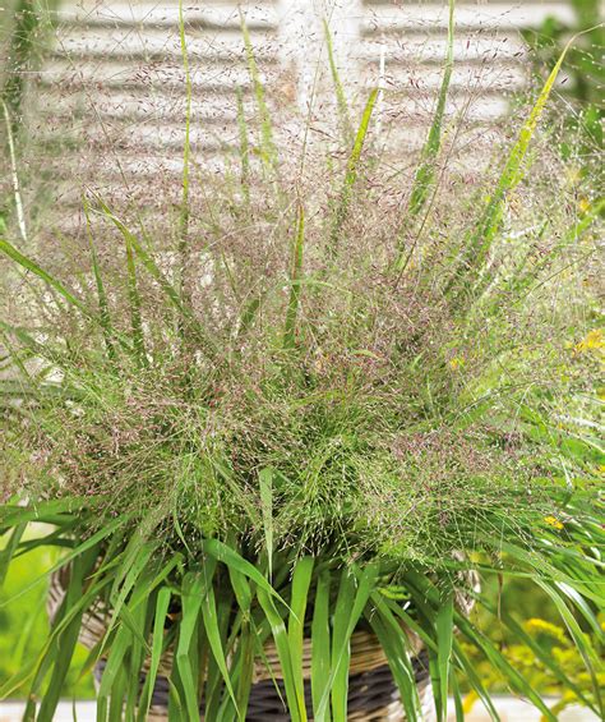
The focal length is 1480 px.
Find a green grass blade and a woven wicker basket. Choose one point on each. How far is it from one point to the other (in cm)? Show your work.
Green grass blade: at (506, 182), depth ≈ 133.0 cm
Woven wicker basket: at (266, 695), depth ≈ 136.7 cm
Gap in the image plane ≈ 51.6 cm
Depth gap = 136.7 - 133.0 = 3.7 cm
Distance = √(gap in the image plane² + depth gap²) = √(51.6² + 3.7²) = 51.7 cm
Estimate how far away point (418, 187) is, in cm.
133.1
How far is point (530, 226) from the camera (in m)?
1.423
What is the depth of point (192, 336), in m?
1.317
